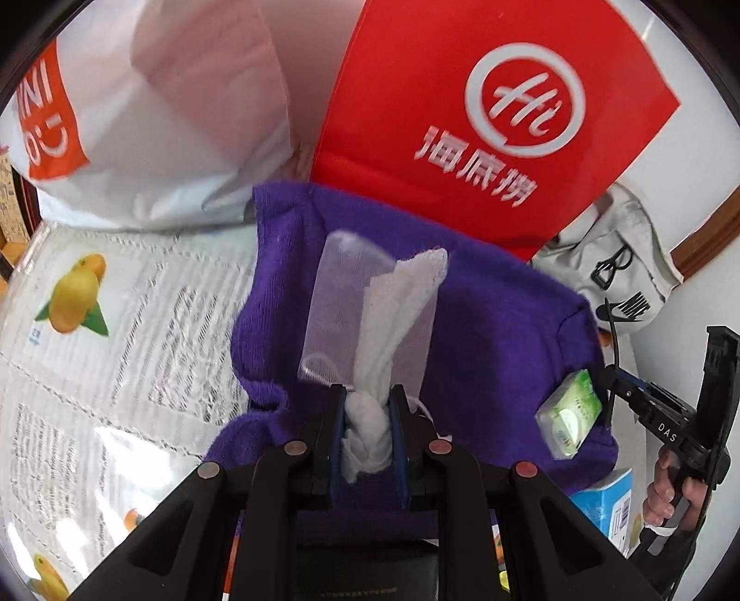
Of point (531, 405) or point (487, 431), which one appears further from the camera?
point (531, 405)

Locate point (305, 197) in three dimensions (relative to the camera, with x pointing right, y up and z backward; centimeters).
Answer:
(-3.9, 8.0, -16.8)

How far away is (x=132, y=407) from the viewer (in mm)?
116

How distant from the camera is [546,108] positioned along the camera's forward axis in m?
0.114

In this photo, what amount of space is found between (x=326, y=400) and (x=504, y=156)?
198 mm

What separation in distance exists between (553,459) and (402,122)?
0.295 metres

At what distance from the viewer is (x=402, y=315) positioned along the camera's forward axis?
12.9cm

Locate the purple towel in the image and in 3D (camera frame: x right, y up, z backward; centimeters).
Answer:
(499,333), at (11.7, -1.0, -22.9)

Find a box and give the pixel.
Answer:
(606, 504)

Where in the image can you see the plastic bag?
(161, 116)

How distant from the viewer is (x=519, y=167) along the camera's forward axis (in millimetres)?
161

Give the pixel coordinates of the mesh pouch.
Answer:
(337, 295)

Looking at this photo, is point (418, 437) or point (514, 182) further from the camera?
point (514, 182)

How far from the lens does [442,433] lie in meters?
0.171

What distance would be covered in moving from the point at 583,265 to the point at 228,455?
14.02 inches

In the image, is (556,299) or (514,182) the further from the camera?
(556,299)

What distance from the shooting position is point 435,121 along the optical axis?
0.145m

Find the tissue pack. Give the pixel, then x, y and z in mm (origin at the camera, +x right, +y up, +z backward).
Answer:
[569,416], at (174, -81, -187)

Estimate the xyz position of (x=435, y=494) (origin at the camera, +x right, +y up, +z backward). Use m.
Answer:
(0.019, -0.046, -0.064)

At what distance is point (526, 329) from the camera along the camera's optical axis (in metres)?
0.246

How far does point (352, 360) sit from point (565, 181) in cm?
21.0

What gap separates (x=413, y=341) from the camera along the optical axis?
0.186 metres

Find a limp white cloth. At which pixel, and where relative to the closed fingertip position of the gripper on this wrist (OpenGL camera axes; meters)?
(397, 309), offset (0.015, 0.040, 0.002)
